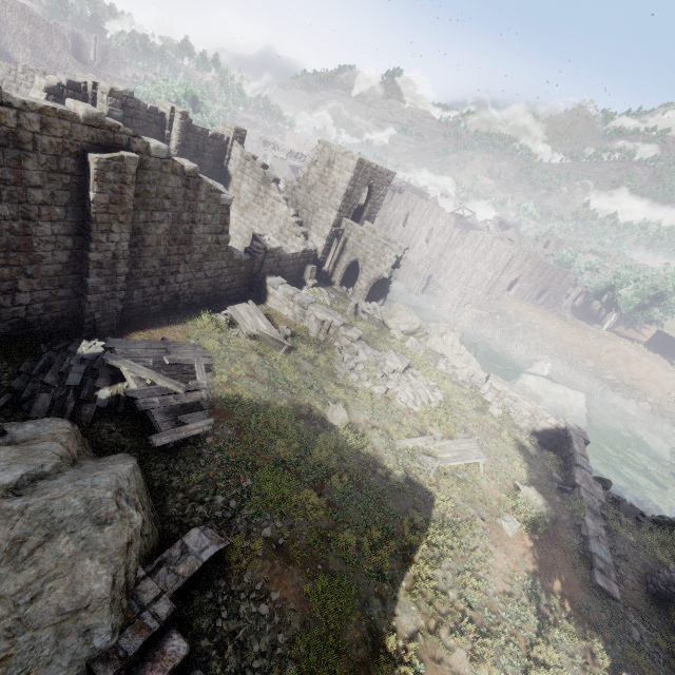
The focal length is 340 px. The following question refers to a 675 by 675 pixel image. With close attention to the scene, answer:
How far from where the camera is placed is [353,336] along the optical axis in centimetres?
1825

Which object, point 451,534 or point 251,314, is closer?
point 451,534

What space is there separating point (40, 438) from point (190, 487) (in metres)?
3.61

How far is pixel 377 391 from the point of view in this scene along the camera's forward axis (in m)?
15.9

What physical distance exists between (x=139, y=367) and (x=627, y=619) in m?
16.6

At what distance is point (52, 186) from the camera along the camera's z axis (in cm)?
970

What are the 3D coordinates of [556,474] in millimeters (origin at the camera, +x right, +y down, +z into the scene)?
(9737, 6077, 15016)

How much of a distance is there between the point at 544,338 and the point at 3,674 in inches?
1930

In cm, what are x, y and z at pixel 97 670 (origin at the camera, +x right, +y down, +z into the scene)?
(-370, 514, 521)

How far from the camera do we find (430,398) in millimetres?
17000

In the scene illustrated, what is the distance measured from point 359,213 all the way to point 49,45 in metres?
71.8

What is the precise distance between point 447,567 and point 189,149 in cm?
2651

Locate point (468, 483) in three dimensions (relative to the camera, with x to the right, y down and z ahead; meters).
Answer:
(5.01, 5.58, 12.88)

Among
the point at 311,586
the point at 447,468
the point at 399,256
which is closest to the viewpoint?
the point at 311,586

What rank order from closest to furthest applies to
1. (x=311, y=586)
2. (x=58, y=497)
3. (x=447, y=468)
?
(x=58, y=497) < (x=311, y=586) < (x=447, y=468)

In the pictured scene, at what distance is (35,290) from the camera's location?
35.7ft

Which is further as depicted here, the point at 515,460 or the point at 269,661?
the point at 515,460

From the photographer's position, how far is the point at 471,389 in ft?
66.4

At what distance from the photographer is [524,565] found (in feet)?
34.3

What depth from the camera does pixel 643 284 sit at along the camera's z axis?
145ft

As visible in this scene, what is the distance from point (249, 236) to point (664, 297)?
1934 inches

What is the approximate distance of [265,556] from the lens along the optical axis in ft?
27.1

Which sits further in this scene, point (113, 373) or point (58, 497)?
point (113, 373)
